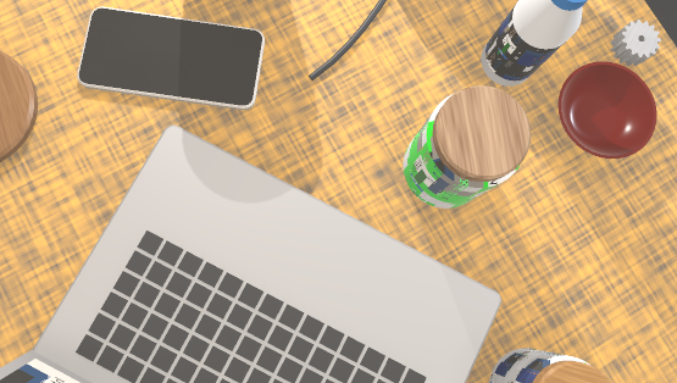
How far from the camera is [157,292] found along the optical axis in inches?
21.11

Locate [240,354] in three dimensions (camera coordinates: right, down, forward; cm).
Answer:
(-8.0, 13.3, 53.2)

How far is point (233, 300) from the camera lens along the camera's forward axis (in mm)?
540

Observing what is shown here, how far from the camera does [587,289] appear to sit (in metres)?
0.573

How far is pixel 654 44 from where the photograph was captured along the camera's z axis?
0.592m

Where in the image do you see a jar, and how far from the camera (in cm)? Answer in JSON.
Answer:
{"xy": [467, 146], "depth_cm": 45.1}

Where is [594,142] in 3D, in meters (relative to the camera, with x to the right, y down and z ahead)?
(0.235, -0.045, 0.591)

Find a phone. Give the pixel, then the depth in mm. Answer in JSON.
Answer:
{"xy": [171, 59], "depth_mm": 575}

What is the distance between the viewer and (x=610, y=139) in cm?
59.3

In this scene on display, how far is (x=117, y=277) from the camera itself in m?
0.537

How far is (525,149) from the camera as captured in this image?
0.454 m

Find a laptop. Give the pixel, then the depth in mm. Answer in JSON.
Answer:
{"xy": [225, 337], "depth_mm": 534}

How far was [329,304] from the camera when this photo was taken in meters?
0.545
